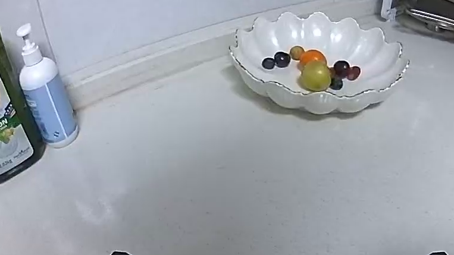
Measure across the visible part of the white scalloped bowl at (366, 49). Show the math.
Real span ~ 27.9 cm
Opposite edges: (230, 47), (401, 78)
Apparent span = sqrt((401 - 230)**2 + (78 - 47)**2) = 174 px
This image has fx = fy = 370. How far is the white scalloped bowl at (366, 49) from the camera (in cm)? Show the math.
Distance = focal length * real span / apparent span = 370 * 27.9 / 174 = 59.3 cm
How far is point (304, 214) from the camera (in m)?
0.410
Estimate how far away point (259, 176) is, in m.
0.450
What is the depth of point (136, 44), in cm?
56.6
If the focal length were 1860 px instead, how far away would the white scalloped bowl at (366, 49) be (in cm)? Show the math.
Distance = focal length * real span / apparent span = 1860 * 27.9 / 174 = 298.2 cm
